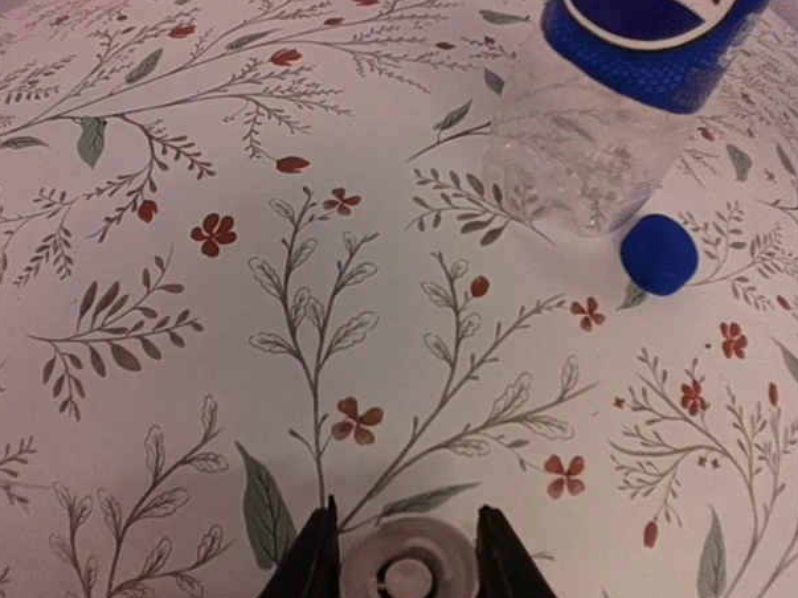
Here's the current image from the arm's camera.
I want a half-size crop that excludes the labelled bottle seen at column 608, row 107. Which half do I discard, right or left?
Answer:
right
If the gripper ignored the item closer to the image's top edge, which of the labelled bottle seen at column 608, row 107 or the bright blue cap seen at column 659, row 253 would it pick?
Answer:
the bright blue cap
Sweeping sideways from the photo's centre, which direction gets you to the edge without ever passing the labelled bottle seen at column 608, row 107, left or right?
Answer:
left
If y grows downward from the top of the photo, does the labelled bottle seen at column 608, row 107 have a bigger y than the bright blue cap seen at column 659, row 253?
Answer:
no
